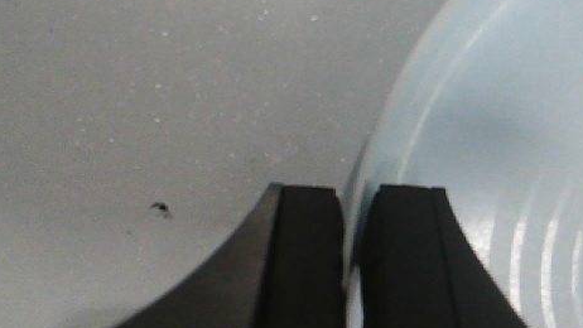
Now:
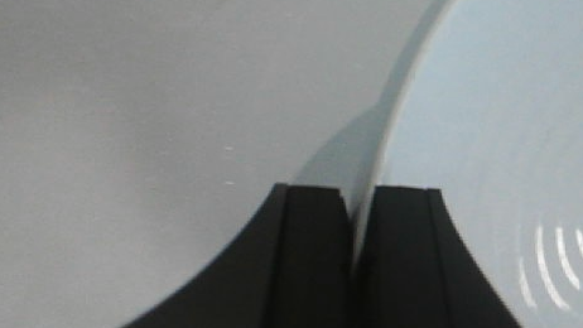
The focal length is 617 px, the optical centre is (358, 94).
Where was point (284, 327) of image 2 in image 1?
on the gripper
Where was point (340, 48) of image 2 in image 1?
out of view
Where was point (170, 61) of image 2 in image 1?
out of view
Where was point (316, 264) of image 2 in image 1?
on the gripper
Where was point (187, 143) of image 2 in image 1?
out of view
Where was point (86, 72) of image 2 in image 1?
out of view
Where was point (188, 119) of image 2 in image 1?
out of view
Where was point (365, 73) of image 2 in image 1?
out of view
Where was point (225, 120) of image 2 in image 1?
out of view
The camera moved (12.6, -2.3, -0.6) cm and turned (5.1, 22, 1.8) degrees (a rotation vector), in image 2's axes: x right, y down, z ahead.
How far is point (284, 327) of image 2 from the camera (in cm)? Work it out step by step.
Same point in image 1: it moves with the camera, so can't triangulate
Estimated depth ≈ 7.7 cm
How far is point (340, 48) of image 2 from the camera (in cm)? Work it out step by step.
Same point in image 1: out of view, so can't triangulate
Estimated depth ≈ 20.8 cm
